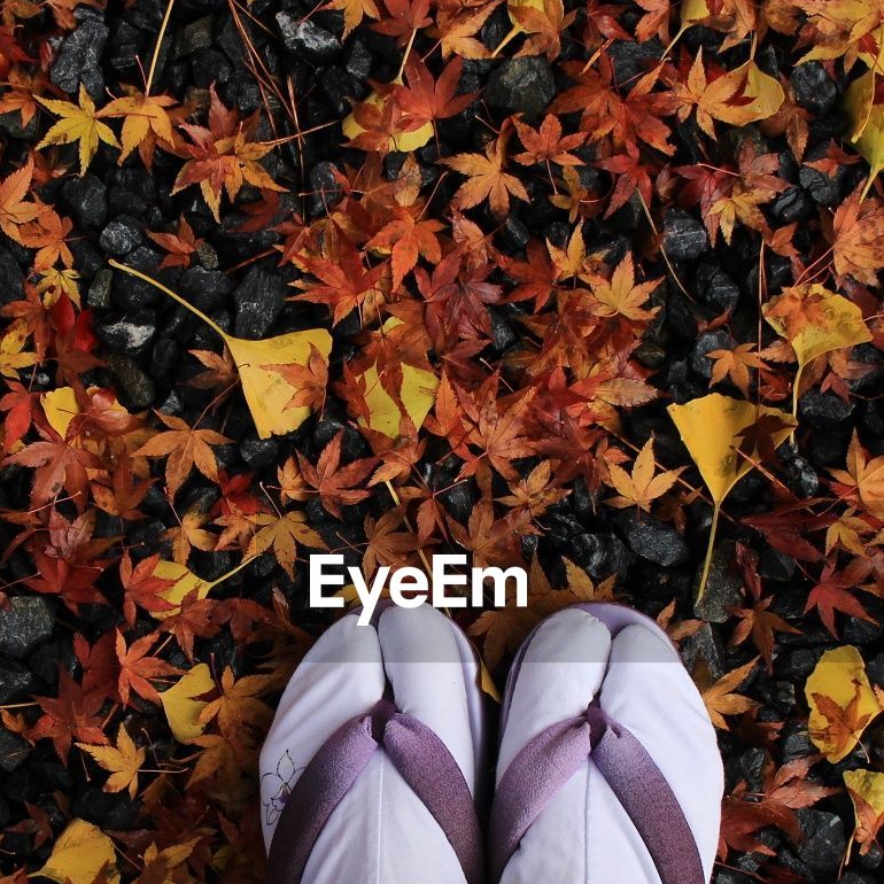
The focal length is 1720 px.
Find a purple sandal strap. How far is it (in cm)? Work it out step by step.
Location: (340, 781)
Opposite edges: (266, 881), (449, 752)
Apparent size = √((449 - 266)² + (881 - 752)²) = 224 px
True size ≈ 9.8 cm
Depth = focal length × true size / apparent size = 1720 × 9.8 / 224 = 75.2 cm
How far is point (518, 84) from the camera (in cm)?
74.2
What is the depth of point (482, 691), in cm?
79.1
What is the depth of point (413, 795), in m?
0.759
